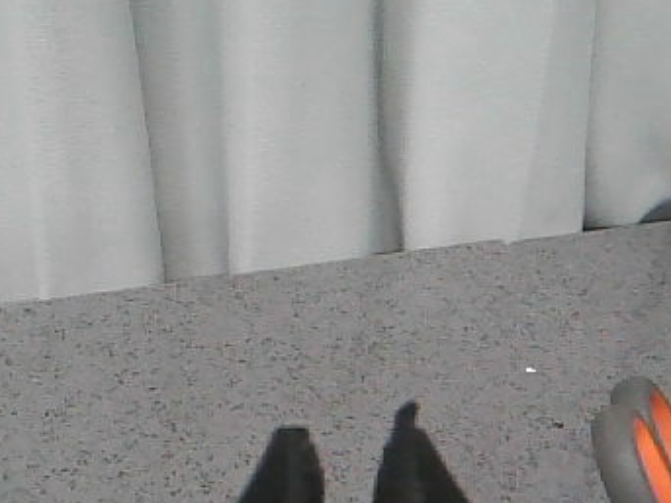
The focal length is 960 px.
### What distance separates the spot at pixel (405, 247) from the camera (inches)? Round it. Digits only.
25

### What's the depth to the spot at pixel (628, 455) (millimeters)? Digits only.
246

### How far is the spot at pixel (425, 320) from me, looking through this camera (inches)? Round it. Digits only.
22

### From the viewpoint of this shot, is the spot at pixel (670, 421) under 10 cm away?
no

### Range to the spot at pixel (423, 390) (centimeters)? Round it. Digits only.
51

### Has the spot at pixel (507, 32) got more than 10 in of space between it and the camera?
yes

